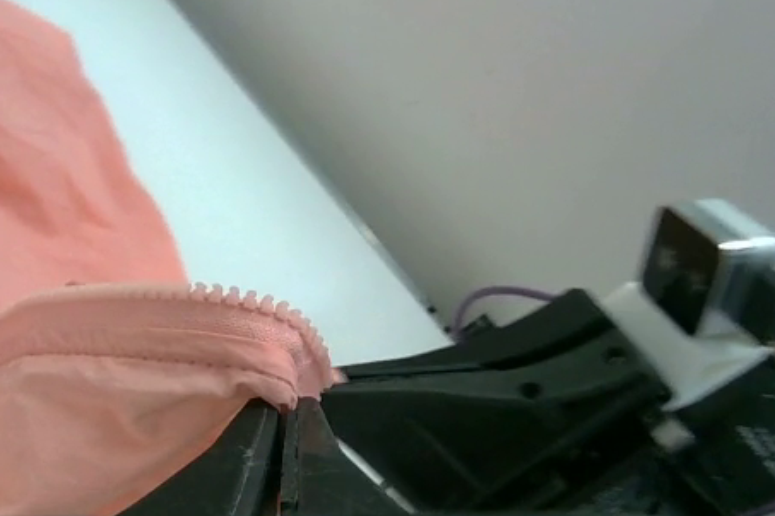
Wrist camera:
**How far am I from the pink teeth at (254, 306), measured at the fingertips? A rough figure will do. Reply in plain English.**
I estimate 0.03m.

